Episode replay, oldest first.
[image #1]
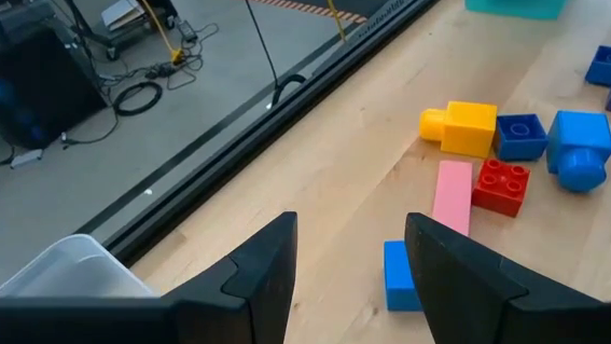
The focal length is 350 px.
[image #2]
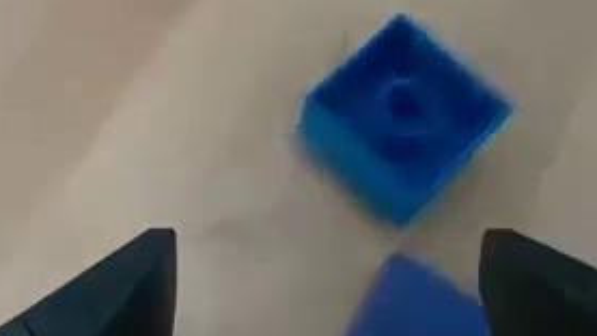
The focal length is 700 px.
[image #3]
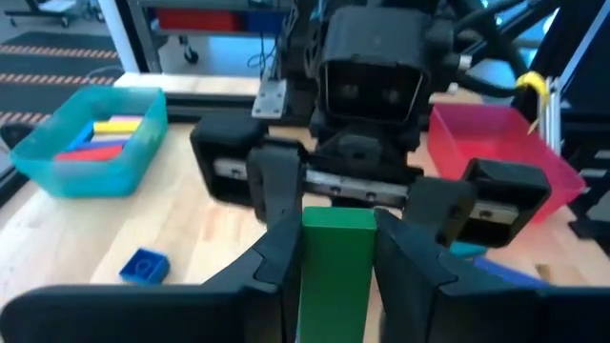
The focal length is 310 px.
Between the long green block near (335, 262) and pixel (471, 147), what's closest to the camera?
long green block near (335, 262)

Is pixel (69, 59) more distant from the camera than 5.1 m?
Nope.

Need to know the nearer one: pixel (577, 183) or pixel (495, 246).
pixel (495, 246)

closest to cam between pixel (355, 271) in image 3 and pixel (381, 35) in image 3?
pixel (355, 271) in image 3

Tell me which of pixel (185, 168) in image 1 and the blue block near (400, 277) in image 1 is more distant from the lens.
pixel (185, 168) in image 1

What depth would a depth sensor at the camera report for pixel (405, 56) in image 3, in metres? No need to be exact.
0.13

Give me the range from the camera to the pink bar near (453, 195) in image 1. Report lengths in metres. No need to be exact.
0.24

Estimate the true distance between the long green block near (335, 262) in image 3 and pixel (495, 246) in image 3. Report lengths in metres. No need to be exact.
0.13

